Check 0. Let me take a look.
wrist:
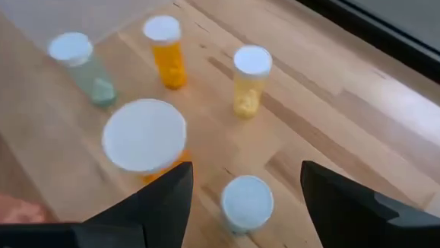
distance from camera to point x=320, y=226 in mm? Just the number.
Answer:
85
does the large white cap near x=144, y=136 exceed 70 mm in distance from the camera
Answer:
yes
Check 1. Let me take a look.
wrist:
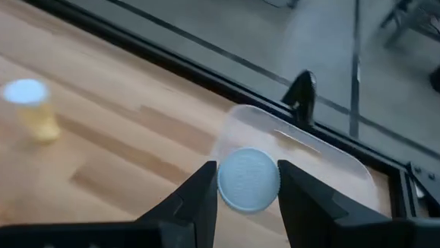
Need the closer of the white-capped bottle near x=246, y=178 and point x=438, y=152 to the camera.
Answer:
white-capped bottle near x=246, y=178
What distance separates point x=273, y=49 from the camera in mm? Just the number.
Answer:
2053
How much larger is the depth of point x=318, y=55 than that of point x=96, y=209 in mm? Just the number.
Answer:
1999
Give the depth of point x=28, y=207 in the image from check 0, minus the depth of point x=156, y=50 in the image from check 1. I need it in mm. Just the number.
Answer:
-167
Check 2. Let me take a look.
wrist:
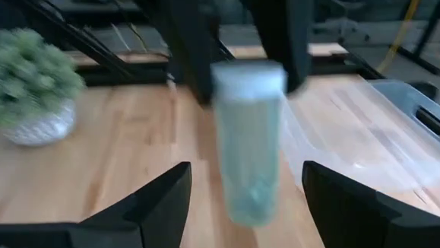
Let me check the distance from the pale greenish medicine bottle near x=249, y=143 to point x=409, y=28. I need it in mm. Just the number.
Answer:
4066
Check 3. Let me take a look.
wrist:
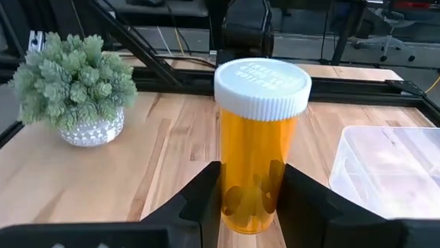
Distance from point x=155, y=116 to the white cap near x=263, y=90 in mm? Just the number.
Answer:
379
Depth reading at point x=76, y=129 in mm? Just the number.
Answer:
321
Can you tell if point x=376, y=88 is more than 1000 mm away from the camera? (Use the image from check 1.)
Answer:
yes
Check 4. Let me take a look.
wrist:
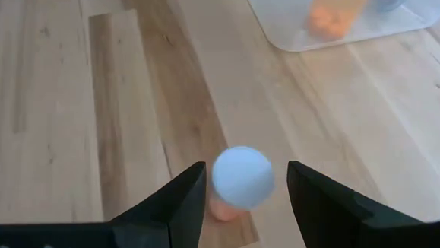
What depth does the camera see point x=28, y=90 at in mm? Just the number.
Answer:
193
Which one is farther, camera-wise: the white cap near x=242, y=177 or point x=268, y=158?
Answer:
point x=268, y=158
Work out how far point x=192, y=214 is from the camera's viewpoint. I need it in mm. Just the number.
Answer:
77
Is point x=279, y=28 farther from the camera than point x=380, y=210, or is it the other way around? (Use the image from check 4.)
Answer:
point x=279, y=28
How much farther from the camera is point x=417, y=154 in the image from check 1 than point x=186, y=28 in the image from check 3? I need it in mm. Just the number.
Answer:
1014
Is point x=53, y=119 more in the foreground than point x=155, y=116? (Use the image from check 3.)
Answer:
yes
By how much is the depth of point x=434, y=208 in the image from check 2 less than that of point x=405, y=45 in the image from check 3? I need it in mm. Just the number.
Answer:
2703
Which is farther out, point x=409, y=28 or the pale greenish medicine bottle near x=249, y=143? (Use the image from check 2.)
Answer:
point x=409, y=28
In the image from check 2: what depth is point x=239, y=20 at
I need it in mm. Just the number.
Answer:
3124
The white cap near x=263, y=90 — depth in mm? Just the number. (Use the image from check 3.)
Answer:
69
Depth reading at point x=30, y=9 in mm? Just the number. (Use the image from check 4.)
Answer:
236
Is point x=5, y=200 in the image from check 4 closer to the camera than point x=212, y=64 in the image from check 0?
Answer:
yes
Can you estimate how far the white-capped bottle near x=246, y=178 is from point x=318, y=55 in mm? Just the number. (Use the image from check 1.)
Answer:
2378
